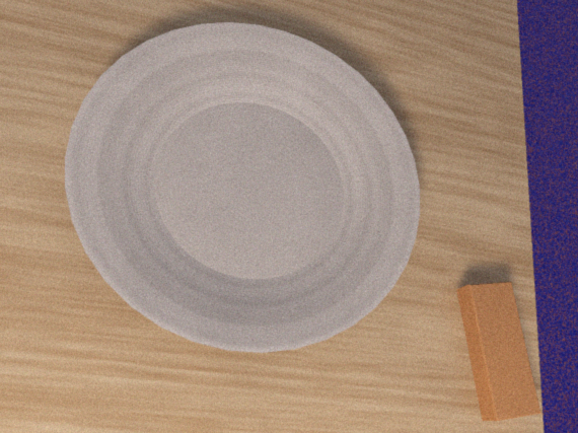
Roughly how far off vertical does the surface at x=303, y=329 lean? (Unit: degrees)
60
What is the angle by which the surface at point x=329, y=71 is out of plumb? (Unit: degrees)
60
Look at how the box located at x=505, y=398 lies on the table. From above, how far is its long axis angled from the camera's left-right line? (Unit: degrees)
84
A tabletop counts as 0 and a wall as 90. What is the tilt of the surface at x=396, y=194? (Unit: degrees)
30
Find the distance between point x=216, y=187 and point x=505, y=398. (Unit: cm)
21.3
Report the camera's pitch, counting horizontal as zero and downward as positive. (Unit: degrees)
66
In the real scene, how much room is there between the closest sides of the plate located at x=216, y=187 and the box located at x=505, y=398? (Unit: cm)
4.6
